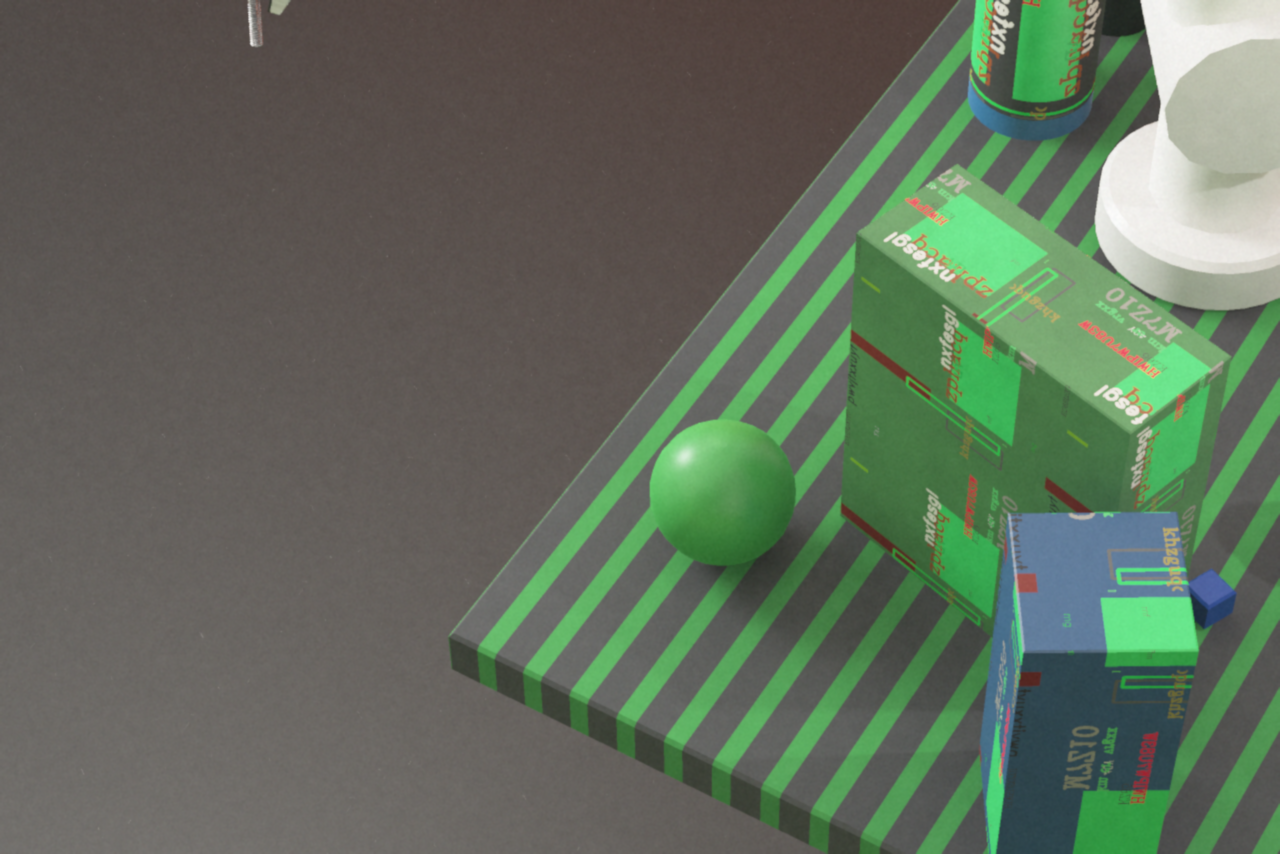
> Determine the distance from the ball seen at (722, 492) to the box seen at (1086, 683). Reply in plain English.
The box seen at (1086, 683) lies at a distance from the ball seen at (722, 492) of about 0.24m.
> Estimate depth: the ball seen at (722, 492). Reply in plain English.
In this image, the depth of the ball seen at (722, 492) is roughly 1.42m.
> What depth does the camera see the cube seen at (1210, 598) at? Reply in plain English.
The camera depth at the cube seen at (1210, 598) is 1.43m.
> I'd like the distance from the camera to the spot at pixel (1211, 117). Reply in plain English.
Along the camera's viewing axis, the spot at pixel (1211, 117) is 1.48m out.
